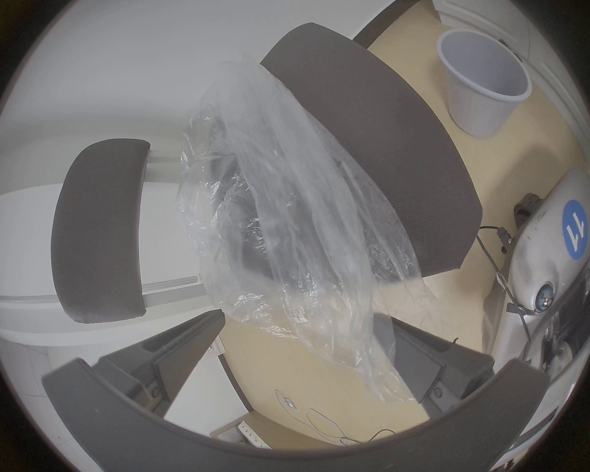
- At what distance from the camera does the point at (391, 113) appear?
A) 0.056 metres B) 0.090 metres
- B) 0.090 metres
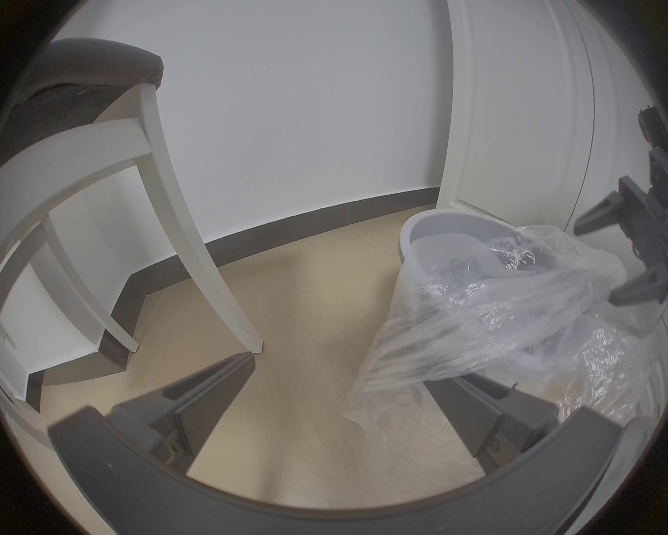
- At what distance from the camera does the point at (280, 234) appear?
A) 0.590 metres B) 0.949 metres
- A) 0.590 metres
